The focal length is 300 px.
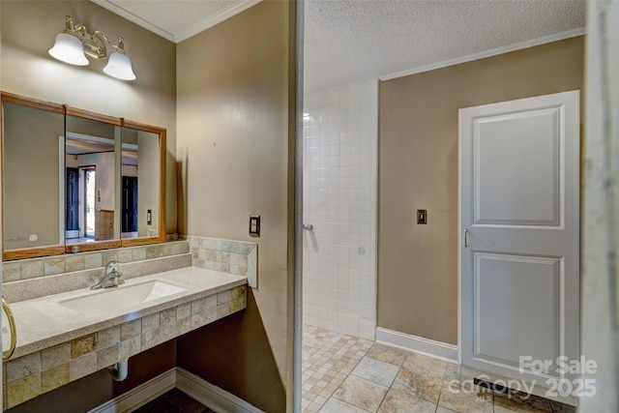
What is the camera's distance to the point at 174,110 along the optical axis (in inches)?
81.4

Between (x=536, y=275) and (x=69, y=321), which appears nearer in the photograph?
(x=69, y=321)

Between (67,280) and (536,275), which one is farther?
(536,275)

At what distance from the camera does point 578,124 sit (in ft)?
5.70

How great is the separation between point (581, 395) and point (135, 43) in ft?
7.86

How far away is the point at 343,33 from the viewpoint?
1950 mm

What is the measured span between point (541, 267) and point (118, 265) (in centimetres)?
249

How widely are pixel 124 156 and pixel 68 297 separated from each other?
81cm

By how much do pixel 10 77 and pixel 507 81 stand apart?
9.53 ft

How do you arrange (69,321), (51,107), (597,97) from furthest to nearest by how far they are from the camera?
(51,107) → (69,321) → (597,97)

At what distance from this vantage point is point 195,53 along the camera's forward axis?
6.50 feet

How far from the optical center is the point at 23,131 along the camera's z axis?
1.38m

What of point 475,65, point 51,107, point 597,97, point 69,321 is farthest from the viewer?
point 475,65

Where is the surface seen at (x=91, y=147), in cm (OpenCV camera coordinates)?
(-119, -32, 162)

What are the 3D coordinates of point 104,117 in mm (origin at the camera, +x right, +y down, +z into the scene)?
(-1154, -502, 1668)

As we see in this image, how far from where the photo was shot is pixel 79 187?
1561 mm

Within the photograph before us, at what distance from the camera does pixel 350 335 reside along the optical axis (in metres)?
2.76

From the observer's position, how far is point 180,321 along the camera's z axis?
1.42m

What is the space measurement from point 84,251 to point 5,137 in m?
0.63

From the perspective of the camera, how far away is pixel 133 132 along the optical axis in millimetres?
1813

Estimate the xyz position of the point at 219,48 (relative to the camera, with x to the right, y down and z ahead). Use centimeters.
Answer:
(-57, -100, 187)

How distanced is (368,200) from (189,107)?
162cm

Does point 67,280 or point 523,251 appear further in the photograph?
point 523,251
